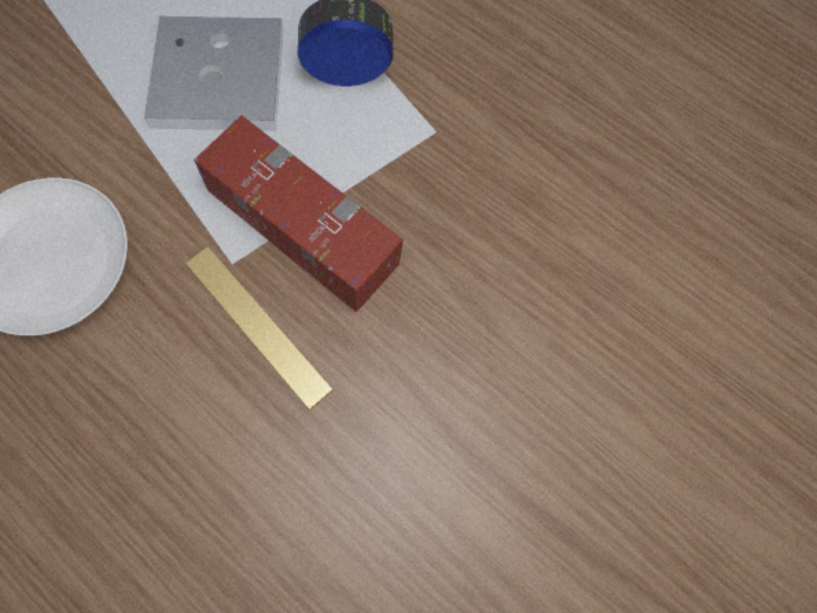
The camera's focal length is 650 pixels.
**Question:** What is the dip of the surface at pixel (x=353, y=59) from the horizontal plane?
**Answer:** 90°

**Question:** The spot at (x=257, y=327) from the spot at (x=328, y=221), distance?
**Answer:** 4.1 inches

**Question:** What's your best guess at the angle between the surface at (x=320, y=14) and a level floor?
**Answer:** 29°

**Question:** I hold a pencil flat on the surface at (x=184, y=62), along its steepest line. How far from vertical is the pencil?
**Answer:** 90°

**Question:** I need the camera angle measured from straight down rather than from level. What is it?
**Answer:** 19°

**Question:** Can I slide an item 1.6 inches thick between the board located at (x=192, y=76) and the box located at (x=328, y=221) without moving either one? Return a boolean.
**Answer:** False

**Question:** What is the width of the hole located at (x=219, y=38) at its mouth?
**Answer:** 0.8 inches

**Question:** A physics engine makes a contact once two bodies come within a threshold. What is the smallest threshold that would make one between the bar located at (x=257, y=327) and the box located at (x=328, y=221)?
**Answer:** 1.5 inches

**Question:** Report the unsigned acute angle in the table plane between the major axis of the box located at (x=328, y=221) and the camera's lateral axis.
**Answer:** 39°

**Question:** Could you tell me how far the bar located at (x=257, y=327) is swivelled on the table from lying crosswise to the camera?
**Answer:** 47°

